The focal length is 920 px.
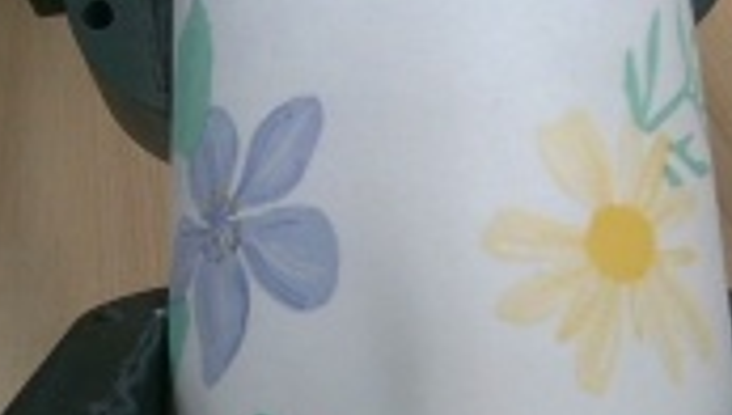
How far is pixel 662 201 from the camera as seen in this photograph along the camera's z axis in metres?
0.075

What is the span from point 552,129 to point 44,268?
0.184 metres

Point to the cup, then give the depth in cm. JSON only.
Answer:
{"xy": [454, 319], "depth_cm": 6.9}

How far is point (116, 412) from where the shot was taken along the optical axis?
0.072 meters

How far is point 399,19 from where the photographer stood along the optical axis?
7.5cm

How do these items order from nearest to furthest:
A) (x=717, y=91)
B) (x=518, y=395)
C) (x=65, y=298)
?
(x=518, y=395), (x=65, y=298), (x=717, y=91)

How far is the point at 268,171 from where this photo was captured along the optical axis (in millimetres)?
77

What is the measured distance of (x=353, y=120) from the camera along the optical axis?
0.244 feet

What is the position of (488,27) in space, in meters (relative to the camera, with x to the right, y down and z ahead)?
(0.010, -0.014, 0.074)

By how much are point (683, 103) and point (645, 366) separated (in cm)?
2.4

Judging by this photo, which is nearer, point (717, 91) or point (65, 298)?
point (65, 298)

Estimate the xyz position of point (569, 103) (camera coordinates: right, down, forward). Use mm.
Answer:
(16, -8, 74)

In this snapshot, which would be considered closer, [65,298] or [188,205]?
[188,205]

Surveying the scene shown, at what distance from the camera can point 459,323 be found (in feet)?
0.226

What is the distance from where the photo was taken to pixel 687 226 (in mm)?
77

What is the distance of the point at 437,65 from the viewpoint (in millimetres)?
74

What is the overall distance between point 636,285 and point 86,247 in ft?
0.609
